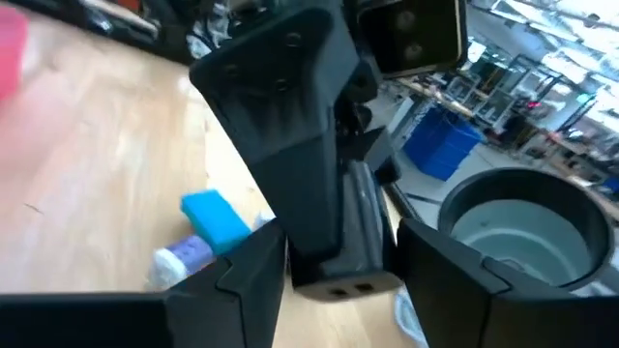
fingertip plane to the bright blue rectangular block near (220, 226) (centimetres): 13.4
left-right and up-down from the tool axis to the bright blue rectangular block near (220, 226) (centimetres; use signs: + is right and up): -8.7, -7.6
